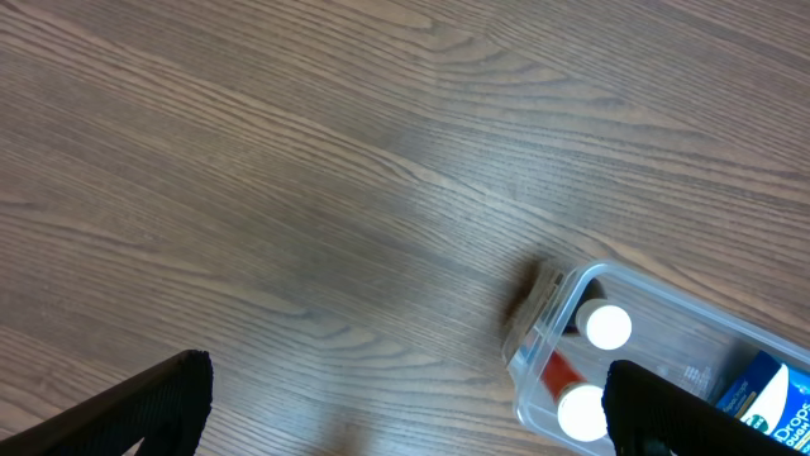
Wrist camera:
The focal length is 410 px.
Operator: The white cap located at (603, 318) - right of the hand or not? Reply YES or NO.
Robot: YES
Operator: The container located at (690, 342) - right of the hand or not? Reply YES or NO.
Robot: YES
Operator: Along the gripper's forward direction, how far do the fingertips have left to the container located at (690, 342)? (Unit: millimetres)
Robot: 229 mm
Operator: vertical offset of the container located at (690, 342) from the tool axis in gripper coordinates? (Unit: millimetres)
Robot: down by 193 mm
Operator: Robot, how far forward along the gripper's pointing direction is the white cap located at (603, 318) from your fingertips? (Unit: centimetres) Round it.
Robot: 14 cm
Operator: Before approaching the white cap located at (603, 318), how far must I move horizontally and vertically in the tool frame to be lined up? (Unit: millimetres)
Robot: right by 126 mm; down by 96 mm
